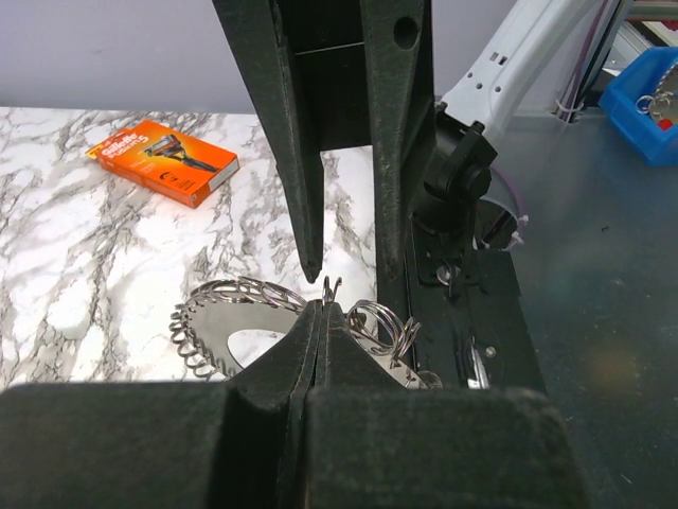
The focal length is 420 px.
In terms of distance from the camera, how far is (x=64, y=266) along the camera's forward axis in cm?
48.1

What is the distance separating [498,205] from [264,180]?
325 millimetres

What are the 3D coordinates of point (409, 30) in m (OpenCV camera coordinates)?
(0.022, -0.074, 0.134)

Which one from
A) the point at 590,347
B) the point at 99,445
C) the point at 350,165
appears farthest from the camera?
the point at 350,165

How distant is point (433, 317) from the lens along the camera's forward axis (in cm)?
44.8

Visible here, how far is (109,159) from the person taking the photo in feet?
1.88

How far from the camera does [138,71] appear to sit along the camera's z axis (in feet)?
2.27

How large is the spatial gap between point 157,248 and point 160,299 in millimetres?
77

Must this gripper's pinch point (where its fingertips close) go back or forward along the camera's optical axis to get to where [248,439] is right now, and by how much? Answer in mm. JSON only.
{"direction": "back", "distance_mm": 105}

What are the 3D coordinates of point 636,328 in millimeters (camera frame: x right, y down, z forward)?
(316, 74, 440)

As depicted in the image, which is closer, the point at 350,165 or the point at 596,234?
the point at 596,234

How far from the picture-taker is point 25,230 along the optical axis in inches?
20.28

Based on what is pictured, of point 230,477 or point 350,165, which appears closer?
point 230,477

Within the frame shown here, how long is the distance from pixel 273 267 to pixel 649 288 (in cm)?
43.6

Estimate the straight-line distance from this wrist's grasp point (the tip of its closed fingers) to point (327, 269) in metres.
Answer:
0.34

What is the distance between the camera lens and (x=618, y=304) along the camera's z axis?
1.504 ft

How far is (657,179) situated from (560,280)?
277 millimetres

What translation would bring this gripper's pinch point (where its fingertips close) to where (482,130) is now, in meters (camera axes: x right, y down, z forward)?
(0.142, -0.143, 0.251)

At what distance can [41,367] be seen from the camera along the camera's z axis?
1.315 ft

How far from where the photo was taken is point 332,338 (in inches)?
4.16

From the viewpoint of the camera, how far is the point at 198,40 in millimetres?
651

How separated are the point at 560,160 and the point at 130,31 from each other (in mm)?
695

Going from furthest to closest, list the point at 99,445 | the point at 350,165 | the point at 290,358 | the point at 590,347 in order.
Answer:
the point at 350,165 → the point at 590,347 → the point at 290,358 → the point at 99,445

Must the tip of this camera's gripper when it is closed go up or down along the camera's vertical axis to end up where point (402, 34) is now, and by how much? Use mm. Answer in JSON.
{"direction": "up", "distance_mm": 92}

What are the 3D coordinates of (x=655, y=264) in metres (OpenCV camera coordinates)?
(0.379, 0.006, 0.496)

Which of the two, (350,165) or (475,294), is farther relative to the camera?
(350,165)

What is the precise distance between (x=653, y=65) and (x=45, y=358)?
0.89m
